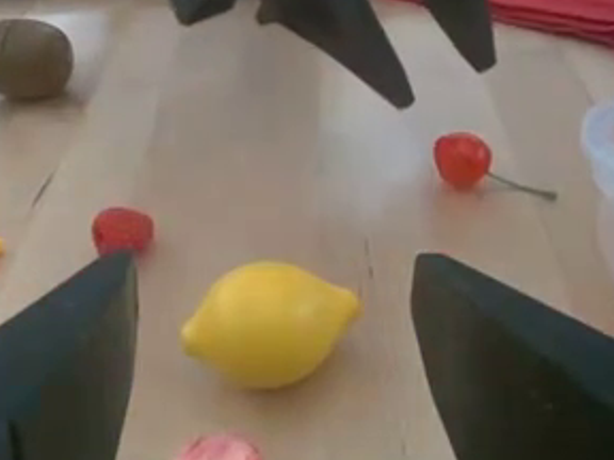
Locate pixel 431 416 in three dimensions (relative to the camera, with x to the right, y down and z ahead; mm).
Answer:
(41, 62, 246)

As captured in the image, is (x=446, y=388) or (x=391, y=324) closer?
(x=446, y=388)

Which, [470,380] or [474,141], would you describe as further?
[474,141]

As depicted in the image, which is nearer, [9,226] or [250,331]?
[250,331]

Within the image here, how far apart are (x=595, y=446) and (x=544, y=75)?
37.1cm

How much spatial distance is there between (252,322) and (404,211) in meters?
0.118

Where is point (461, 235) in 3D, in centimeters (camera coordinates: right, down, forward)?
(6.5, 0.2, 31.2)

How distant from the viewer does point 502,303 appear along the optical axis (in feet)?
0.300

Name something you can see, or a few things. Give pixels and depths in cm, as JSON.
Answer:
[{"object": "yellow lemon", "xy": [269, 324], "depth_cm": 23.3}]

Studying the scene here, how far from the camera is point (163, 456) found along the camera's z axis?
0.236 meters

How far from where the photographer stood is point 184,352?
10.56 inches

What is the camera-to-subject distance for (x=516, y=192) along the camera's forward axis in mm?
332

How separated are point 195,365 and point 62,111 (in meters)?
0.222

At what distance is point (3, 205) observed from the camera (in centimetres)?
34.3

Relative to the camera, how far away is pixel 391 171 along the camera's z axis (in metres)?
0.349

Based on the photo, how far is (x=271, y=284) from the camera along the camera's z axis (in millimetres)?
240

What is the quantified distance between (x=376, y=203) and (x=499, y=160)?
67mm

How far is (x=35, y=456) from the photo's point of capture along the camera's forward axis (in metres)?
0.062
